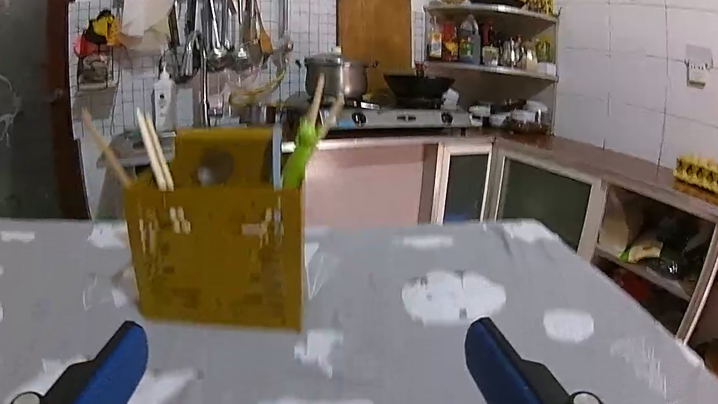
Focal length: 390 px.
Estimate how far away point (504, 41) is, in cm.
177.1
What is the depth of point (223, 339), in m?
0.316
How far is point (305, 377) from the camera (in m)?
0.274
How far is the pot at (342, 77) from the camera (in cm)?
148.8
